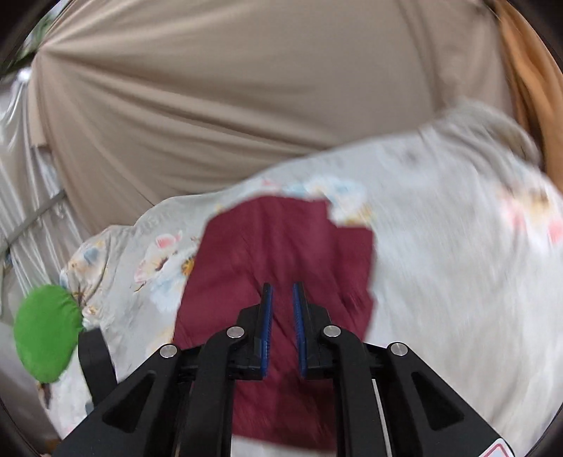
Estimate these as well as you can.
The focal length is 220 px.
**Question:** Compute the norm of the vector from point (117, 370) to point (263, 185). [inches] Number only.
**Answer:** 22.8

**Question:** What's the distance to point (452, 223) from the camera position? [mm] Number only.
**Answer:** 271

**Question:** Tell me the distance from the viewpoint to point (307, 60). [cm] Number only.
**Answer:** 37.0

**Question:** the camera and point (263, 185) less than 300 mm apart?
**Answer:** No.

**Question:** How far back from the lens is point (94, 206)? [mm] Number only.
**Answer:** 700

